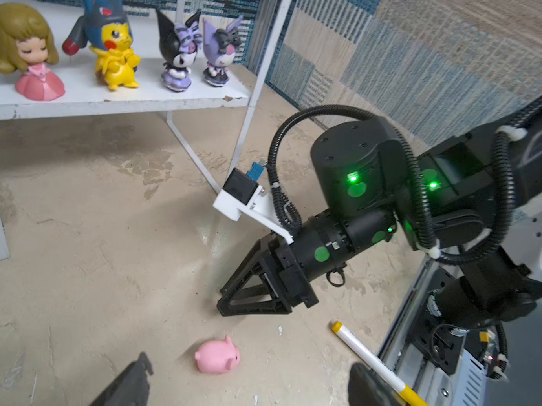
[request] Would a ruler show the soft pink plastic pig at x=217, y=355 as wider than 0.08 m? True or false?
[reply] False
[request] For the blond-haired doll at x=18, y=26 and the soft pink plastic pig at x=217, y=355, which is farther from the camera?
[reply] The soft pink plastic pig
